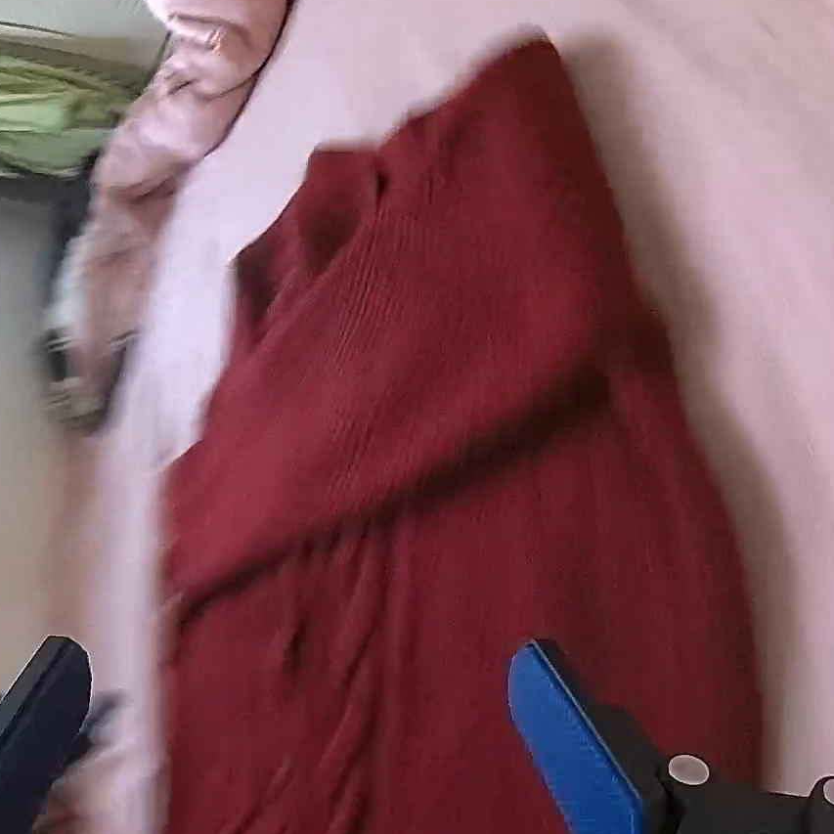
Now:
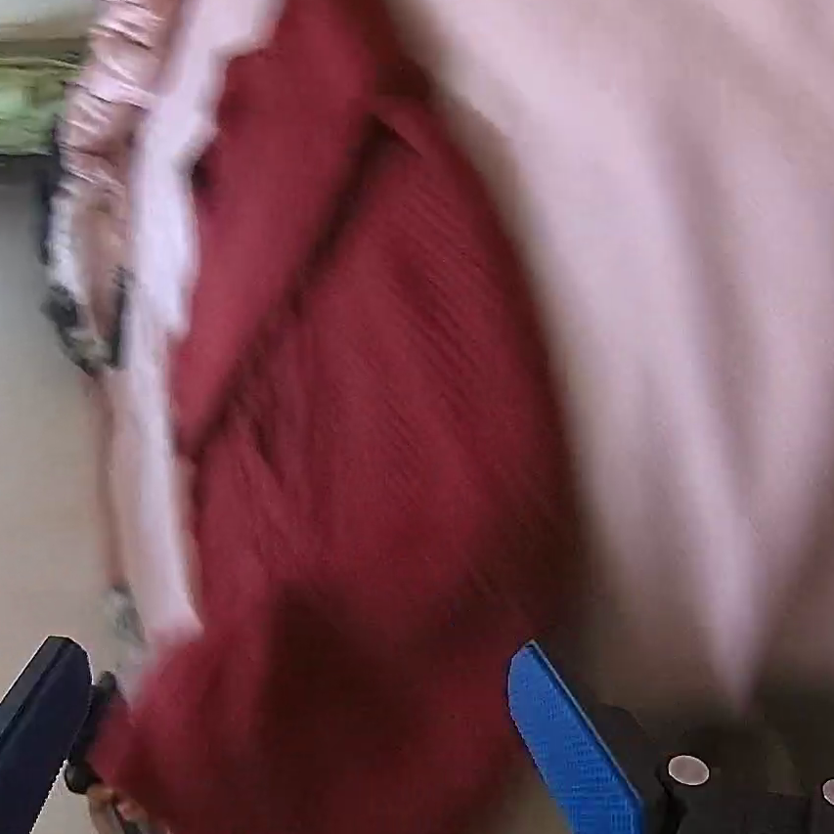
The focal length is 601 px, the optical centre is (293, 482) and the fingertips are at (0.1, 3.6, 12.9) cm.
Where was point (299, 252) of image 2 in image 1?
[416, 474]
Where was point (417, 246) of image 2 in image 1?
[602, 547]
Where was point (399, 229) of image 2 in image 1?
[577, 516]
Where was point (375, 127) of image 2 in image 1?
[590, 386]
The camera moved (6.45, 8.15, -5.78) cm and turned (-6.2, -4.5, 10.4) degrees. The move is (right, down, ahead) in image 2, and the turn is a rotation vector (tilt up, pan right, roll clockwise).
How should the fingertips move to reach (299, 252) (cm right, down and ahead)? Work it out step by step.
In image 1: (416, 474)
Lens distortion: small
Corrected for the turn = (416, 474) rotated by (6.2, 4.5, -10.4) degrees = (458, 381)
Parallax in x = 458 - 299 = 159 px
Pixels from centre = 458 - 293 = 165 px
Depth = (focal length × move right - pixels from centre × move ahead) / parallax = (601 × 6.45 - 165 × (-5.78)) / 159 = (3876.45 - (-953.7)) / 159 = 4830.15 / 159 = 30.4 cm
Right of the camera ≈ 0.3 cm
Down from the camera ≈ -12.3 cm
From the fingertips = (right, down, depth) - fingertips = (0.3, -12.3, 30.4) - (0.1, 3.6, 12.9) = (0.2, -15.9, 17.5) cm
Would the fingertips close on that exact spot? no
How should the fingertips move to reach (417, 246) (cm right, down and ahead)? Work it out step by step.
In image 1: (602, 547)
Lens distortion: too large to triangulate
Depth by eye ≈ 21.6 cm
Right of the camera ≈ 4.8 cm
Down from the camera ≈ -9.1 cm
From the fingertips = (right, down, depth) - fingertips = (4.8, -9.1, 21.6) - (0.1, 3.6, 12.9) = (4.7, -12.7, 8.7) cm
Would the fingertips close on that exact spot? no
